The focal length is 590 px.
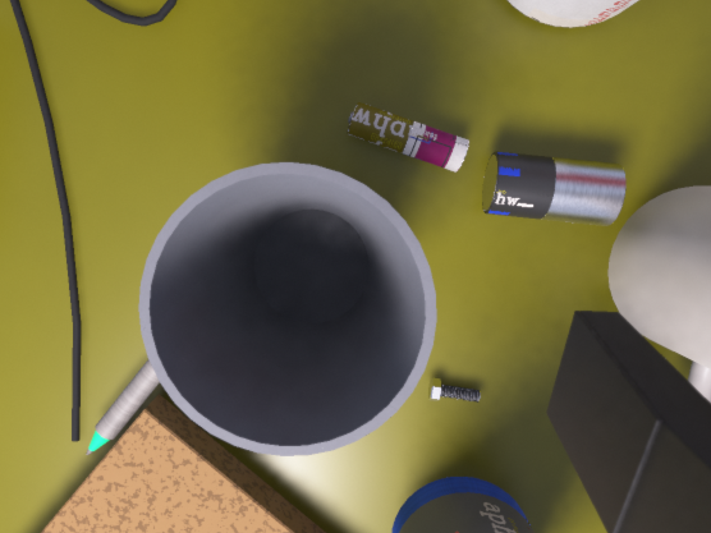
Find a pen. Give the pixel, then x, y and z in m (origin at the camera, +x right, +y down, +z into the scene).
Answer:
[124,407], at (-0.107, 0.065, 0.265)

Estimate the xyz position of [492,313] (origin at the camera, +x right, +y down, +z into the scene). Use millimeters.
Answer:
(62, 22, 272)

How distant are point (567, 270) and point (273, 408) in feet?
0.499

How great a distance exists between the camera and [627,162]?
0.264 meters

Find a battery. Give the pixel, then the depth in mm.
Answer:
(407, 137), 248 mm

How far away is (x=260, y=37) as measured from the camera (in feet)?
0.840

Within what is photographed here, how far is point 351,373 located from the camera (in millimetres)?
202

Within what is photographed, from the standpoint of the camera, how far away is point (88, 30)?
0.837 feet

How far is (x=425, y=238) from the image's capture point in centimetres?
26.8

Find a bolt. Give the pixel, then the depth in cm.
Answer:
[452,391], 26.9 cm

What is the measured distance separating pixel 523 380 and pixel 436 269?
0.214 ft

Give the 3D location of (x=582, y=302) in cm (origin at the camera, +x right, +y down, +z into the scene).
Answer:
(10.1, 1.6, 27.2)

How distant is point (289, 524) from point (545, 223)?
0.177 m

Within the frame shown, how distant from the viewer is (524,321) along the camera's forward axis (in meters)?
0.273

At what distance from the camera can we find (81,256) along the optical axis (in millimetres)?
268

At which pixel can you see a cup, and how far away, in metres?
(288, 309), 0.267 metres

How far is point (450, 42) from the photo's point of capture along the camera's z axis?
257 mm

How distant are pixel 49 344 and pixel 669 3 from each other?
12.36 inches
